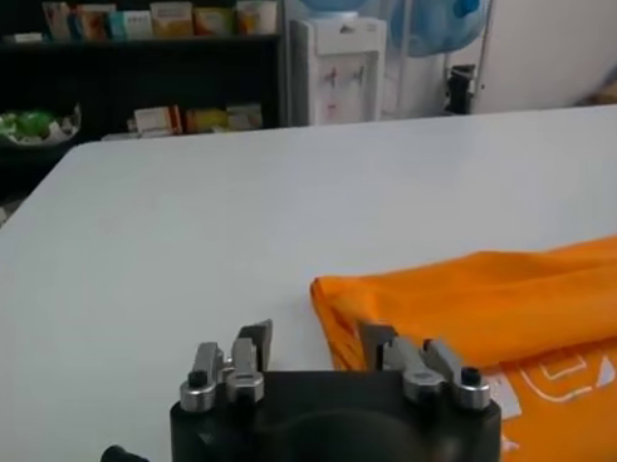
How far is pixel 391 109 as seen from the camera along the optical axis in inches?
77.30

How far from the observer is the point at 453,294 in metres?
0.288

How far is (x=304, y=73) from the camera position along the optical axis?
1.511 m

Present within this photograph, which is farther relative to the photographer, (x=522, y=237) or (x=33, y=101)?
(x=33, y=101)

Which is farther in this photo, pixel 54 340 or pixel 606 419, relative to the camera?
pixel 54 340

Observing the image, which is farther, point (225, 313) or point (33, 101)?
point (33, 101)

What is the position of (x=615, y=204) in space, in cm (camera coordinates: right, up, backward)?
(30.4, 2.7, -41.1)

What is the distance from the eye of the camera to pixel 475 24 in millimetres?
1464

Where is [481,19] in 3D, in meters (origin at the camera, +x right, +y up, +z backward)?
(0.614, 0.749, -1.468)

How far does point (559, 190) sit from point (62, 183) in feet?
1.821

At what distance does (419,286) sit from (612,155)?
41.0cm

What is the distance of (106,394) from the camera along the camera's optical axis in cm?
22.4

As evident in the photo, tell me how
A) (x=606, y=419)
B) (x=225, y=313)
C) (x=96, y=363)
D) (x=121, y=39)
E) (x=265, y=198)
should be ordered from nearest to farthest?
1. (x=606, y=419)
2. (x=96, y=363)
3. (x=225, y=313)
4. (x=265, y=198)
5. (x=121, y=39)

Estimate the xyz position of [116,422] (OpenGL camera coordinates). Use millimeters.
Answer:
(-100, -99, -210)

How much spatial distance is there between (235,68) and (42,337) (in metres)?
1.660

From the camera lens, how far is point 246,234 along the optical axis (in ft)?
1.219

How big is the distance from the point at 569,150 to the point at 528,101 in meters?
1.897

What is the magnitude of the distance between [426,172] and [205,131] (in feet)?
4.760

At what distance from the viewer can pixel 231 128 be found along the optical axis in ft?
5.749

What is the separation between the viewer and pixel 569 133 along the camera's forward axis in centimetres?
59.7

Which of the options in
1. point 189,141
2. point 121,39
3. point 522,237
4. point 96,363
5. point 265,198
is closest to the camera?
point 96,363

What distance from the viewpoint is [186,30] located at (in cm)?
155.9

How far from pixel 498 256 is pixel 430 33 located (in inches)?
57.12
